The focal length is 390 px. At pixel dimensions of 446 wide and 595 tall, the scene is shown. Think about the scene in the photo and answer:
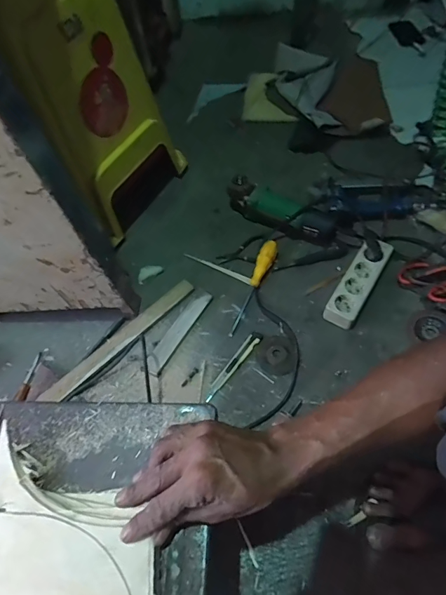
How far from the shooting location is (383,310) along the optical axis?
763 millimetres

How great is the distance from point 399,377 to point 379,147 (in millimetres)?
810

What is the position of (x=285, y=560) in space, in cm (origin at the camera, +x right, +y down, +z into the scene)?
(8.8, 36.7, 55.1)

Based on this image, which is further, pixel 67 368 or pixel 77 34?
pixel 67 368

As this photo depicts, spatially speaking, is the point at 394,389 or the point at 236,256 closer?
the point at 394,389

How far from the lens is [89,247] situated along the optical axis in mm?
606

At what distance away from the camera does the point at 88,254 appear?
0.61 metres

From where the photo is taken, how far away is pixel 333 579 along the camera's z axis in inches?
21.12

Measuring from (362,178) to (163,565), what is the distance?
0.88 metres

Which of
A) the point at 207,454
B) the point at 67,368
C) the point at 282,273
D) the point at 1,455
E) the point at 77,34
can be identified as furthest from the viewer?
the point at 282,273

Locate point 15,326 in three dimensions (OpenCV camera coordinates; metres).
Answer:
(-0.421, 0.059, 0.799)

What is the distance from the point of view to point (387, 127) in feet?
3.37

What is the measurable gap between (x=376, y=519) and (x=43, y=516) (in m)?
0.44

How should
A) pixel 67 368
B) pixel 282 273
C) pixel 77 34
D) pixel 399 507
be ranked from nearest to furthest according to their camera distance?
pixel 399 507 < pixel 77 34 < pixel 67 368 < pixel 282 273

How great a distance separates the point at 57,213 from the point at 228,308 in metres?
0.37

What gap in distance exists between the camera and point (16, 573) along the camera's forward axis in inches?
13.56

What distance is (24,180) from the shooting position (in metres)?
0.48

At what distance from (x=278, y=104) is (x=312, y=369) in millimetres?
776

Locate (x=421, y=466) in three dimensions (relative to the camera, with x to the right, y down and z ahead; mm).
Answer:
(288, 245, 573)

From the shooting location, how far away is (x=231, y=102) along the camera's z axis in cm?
112.9

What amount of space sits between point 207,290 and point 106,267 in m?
0.23

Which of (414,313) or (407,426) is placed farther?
(414,313)

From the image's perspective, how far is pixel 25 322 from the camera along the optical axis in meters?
0.81
